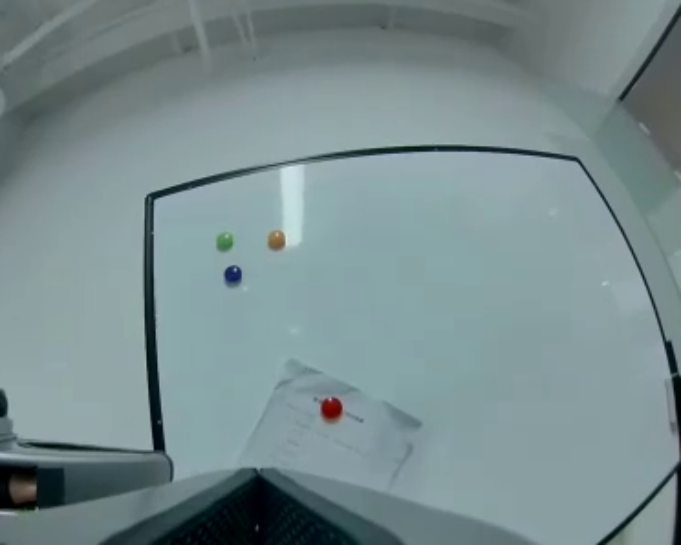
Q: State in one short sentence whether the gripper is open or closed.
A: The gripper looks closed, with its fingers meeting at the bottom of the view.
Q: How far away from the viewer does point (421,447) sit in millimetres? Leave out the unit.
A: 354
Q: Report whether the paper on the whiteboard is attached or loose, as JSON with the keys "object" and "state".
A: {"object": "paper", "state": "attached"}
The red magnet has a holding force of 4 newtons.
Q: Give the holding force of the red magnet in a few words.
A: 4 newtons
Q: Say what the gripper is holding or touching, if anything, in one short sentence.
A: The gripper doesn't appear to be holding or touching anything.
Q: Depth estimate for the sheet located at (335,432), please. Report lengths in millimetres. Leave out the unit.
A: 344
